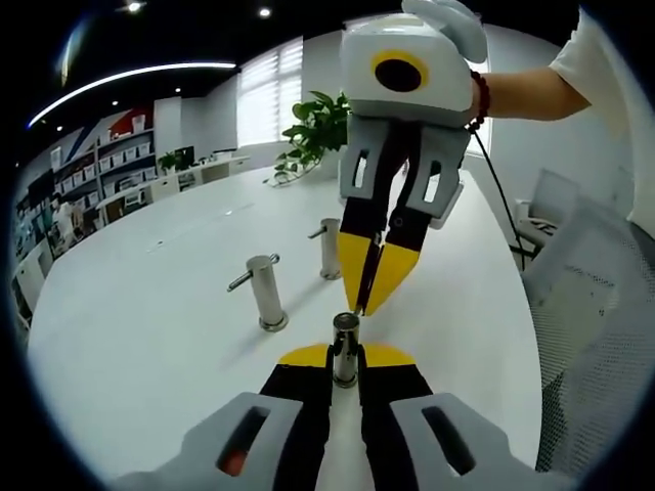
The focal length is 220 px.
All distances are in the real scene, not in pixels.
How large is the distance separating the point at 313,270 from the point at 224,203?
0.433 meters

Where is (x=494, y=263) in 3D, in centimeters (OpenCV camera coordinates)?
(22.8, 2.1, 26.6)

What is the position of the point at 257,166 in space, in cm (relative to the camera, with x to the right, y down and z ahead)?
(-146.7, -143.8, 333.5)

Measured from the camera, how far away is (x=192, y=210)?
497 millimetres

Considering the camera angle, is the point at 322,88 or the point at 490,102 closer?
the point at 490,102

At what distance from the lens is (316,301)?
20.9 cm

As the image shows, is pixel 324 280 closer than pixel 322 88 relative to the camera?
Yes

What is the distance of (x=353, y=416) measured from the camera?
108mm

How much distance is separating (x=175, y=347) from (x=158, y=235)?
35.5 cm

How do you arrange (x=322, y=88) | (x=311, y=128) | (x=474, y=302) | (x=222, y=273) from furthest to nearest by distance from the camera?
(x=322, y=88) > (x=311, y=128) > (x=222, y=273) > (x=474, y=302)

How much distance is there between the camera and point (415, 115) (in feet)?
0.349

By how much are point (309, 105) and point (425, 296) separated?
77.7 cm

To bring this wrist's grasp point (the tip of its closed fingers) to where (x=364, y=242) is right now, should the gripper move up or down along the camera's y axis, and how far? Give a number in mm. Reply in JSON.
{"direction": "up", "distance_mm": 62}

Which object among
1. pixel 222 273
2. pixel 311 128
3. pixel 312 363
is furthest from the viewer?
pixel 311 128

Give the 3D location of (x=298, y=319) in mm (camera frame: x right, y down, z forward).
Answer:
(-40, 64, 187)

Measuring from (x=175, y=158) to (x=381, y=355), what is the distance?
3.533m

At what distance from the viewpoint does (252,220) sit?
0.403 metres

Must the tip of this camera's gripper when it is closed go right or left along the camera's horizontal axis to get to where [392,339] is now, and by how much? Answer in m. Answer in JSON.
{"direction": "right", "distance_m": 0.038}

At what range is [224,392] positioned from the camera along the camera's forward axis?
11.4 centimetres

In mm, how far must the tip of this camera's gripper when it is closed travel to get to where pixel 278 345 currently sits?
73

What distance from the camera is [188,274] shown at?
0.779 ft

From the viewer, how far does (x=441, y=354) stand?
0.148 meters

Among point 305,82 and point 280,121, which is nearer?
point 305,82

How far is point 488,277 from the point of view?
0.237m

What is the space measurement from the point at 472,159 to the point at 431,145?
7.573 ft

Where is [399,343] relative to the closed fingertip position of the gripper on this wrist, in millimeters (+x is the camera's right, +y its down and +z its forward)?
(43, 18, 47)

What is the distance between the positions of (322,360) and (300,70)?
3.520 m
